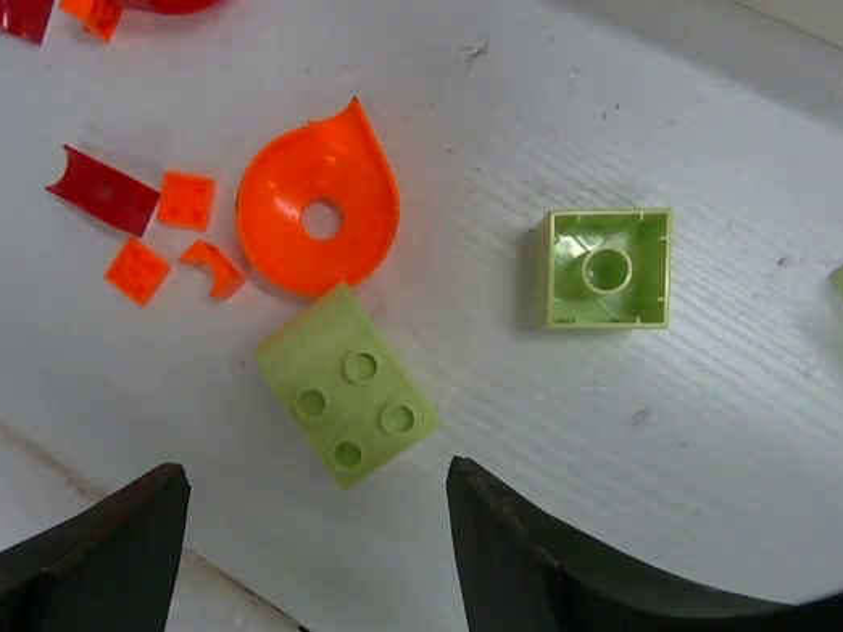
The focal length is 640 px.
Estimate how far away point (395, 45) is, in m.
0.19
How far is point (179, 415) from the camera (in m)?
0.21
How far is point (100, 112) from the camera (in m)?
0.20
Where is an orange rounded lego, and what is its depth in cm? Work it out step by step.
Location: (329, 162)
Opposite edges: (243, 247), (391, 173)
Size in the image = √((391 − 243)² + (247 − 173)²) = 165 px
Real size ≈ 4.8 cm
Depth = focal length × real size ÷ size in the image = 640 × 4.8 ÷ 165 = 18.6 cm
